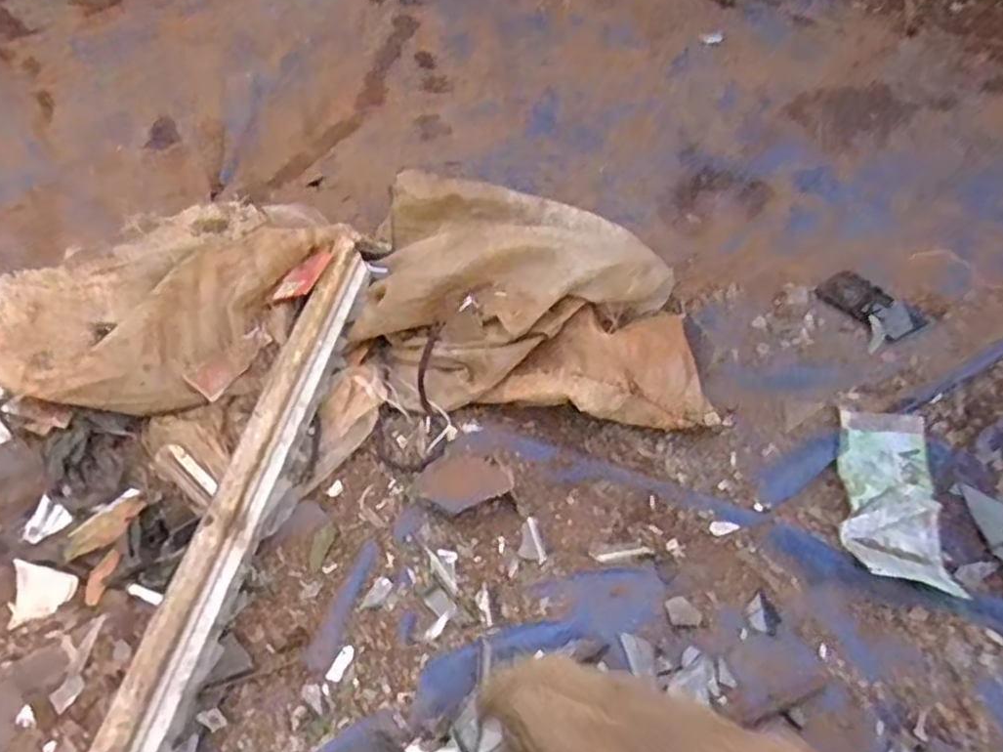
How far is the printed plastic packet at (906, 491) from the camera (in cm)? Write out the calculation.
Opposite edges: (841, 408), (968, 598)
True size ≈ 19.1 cm
Size in the image = √((968 − 841)² + (598 − 408)²) = 229 px
Focal length ≈ 740 px
Depth = focal length × true size / size in the image = 740 × 19.1 / 229 = 61.7 cm
